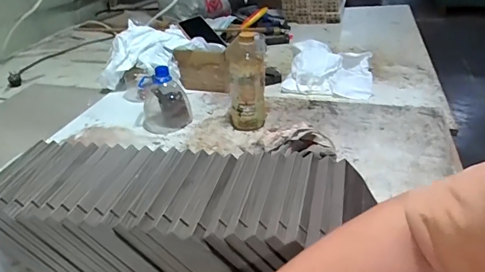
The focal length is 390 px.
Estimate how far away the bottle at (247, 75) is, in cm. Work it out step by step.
Endpoints: (246, 31), (245, 131)
Real size: about 20.8 cm
Apparent size = sqrt((246 - 245)^2 + (131 - 31)^2) = 100 px
Distance from the camera = focal length * real size / apparent size = 390 * 20.8 / 100 = 81.1 cm
